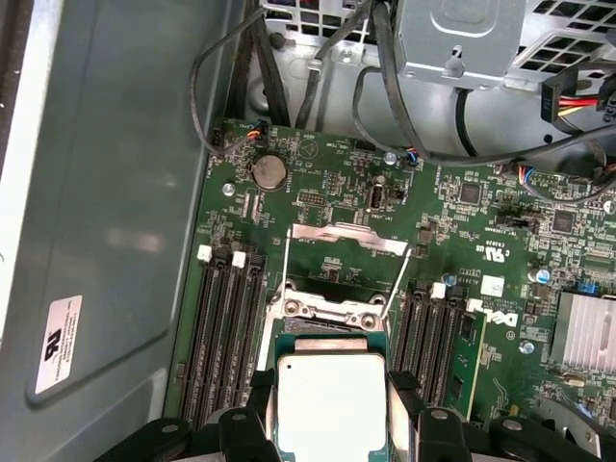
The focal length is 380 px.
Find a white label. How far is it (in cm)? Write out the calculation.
Pixel: (61, 332)
Edge pixels: (51, 386), (66, 298)
Size in the image = √((66 − 51)² + (386 − 298)²) = 89 px
True size ≈ 3.0 cm
Distance from the camera = focal length × true size / size in the image = 380 × 3.0 / 89 = 12.8 cm
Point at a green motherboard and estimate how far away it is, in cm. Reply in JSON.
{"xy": [482, 241], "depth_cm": 23.1}
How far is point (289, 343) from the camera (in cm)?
15.3
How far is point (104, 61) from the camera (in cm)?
12.2
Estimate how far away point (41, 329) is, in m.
0.12
